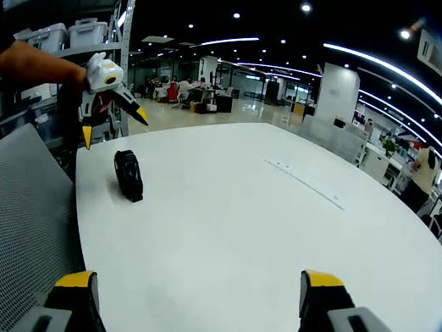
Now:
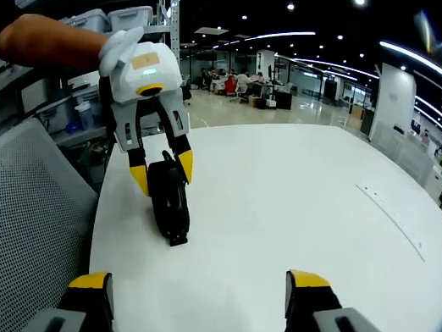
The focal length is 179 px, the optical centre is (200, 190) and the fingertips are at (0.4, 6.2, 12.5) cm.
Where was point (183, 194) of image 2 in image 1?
[138, 169]
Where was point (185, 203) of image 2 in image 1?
[140, 177]
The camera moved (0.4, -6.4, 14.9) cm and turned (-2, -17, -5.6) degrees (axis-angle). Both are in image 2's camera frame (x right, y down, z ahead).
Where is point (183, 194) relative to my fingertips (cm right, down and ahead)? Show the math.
In image 1: (138, 169)
Lens distortion: small
Corrected for the turn = (138, 169) rotated by (2, 17, 5.6) degrees = (196, 161)
Shift in y = 161 − 194 = -33 px
Pixels from centre = 161 − 190 = -29 px
Depth = (focal length × move down − pixels from centre × move ahead) / shift = (179 × (-6.4) − (-29) × 14.9) / (-33) = (-1145.6 − (-432.1)) / (-33) = -713.5 / (-33) = 21.6 cm
Right of the camera = (x − centre x) × depth / focal length = (183 − 200) × 21.6 / 179 = -2.1 cm
Down from the camera = (y − centre y) × depth / focal length = (194 − 190) × 21.6 / 179 = 0.5 cm
From the fingertips = (right, down, depth) − fingertips = (-2.1, 0.5, 21.6) − (0.4, 6.2, 12.5) = (-2.5, -5.7, 9.1) cm
Between the fingers? no
